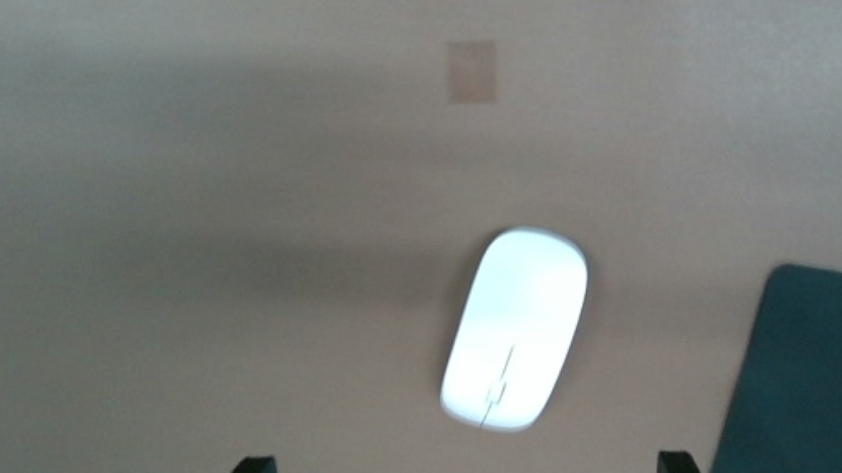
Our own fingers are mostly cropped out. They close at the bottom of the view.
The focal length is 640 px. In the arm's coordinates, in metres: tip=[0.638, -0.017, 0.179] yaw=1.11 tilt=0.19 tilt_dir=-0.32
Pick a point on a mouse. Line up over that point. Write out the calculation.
Mouse: at (526, 298)
Spot straight below the gripper: (481, 246)
Offset right in the picture ≈ 0.022 m
Offset up in the picture ≈ -0.025 m
Picture right, in the arm's axes = (cos(yaw), sin(yaw)) = (cos(1.11), sin(1.11)) = (0.445, 0.896)
Picture up, in the arm's axes = (-sin(yaw), cos(yaw)) = (-0.896, 0.445)
Move = offset right * picture right + offset up * picture up = 0.022 * (0.445, 0.896) + (-0.025) * (-0.896, 0.445) = (0.032, 0.009) m
New position = tip + move = (0.638, -0.017) + (0.032, 0.009) = (0.670, -0.008) m
Distance to move = sqrt(0.032^2 + 0.009^2) = 0.033 m
Already lined up (within 0.02 m)? 0.033 >= 0.02, so no
